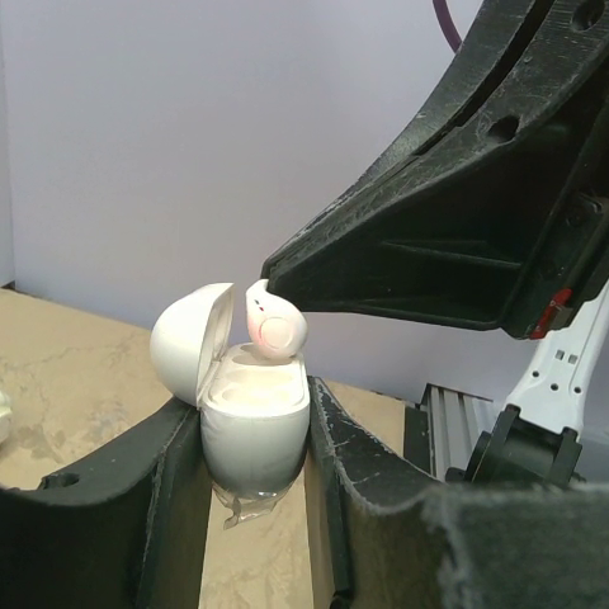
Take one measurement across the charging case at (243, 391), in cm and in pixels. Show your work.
Actual size ≈ 4.7 cm
Opposite edges: (191, 294), (291, 481)
Size in pixels = √((291 − 191)² + (481 − 294)²) = 212 px
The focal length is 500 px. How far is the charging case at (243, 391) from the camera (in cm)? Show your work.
Depth = focal length × actual size ÷ size in pixels = 500 × 4.7 ÷ 212 = 11.1 cm
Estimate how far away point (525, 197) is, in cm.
14.9
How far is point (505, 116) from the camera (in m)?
0.13
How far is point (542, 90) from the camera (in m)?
0.13
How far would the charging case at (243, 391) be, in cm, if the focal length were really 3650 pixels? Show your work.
Depth = focal length × actual size ÷ size in pixels = 3650 × 4.7 ÷ 212 = 80.9 cm
